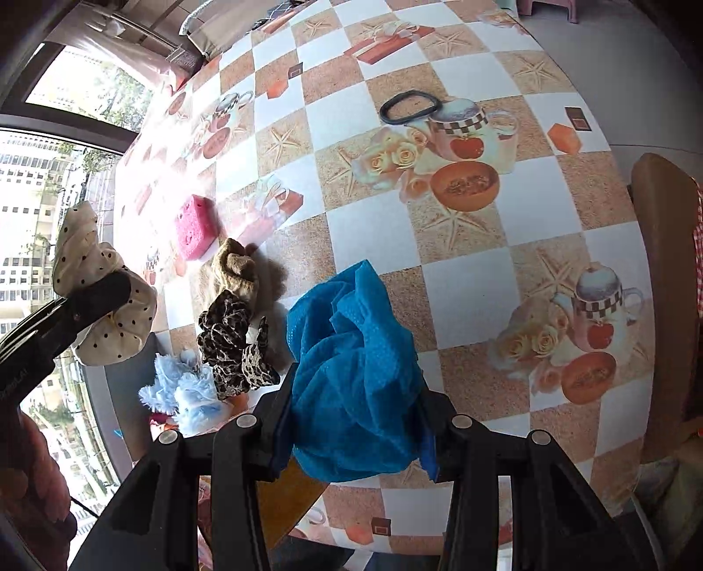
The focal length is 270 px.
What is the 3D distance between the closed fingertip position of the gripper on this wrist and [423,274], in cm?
9.5

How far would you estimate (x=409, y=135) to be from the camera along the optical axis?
18.8cm

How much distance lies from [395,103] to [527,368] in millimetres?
241

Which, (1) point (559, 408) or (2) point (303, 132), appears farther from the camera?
(2) point (303, 132)

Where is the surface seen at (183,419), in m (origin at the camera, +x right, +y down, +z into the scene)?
(-0.182, 0.127, 0.227)

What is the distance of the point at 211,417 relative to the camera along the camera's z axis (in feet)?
0.757

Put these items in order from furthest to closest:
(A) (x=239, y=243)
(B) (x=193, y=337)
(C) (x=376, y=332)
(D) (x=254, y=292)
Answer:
(B) (x=193, y=337) > (A) (x=239, y=243) > (D) (x=254, y=292) > (C) (x=376, y=332)

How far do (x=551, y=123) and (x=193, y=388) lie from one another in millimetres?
423

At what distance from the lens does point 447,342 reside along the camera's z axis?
185 millimetres

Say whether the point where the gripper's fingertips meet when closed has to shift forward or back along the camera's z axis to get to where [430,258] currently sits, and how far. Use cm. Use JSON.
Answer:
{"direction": "forward", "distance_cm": 5.8}

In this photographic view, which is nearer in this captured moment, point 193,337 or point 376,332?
point 376,332

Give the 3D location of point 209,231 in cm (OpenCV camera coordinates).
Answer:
(-15.7, -7.5, 25.8)

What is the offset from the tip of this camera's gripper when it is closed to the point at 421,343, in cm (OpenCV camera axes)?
(4.7, -0.5, 6.2)

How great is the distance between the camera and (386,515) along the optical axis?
200 millimetres

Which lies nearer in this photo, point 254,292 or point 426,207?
point 426,207

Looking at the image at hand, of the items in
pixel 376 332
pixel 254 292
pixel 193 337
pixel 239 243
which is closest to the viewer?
pixel 376 332

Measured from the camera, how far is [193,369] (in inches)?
11.32

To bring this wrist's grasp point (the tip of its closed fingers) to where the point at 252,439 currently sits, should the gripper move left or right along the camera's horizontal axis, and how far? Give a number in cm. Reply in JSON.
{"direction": "left", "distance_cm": 3.2}

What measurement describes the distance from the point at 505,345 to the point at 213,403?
27.2cm

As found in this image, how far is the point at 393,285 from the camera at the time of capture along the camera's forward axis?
0.198 m

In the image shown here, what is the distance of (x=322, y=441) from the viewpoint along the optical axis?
79 millimetres

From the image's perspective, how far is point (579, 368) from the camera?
145mm

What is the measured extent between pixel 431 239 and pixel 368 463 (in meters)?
0.155

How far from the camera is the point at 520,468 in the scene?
59mm

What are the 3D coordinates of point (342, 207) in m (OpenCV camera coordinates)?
(-0.009, -0.076, 0.211)

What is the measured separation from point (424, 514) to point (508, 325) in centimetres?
18.7

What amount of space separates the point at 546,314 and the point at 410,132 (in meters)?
0.175
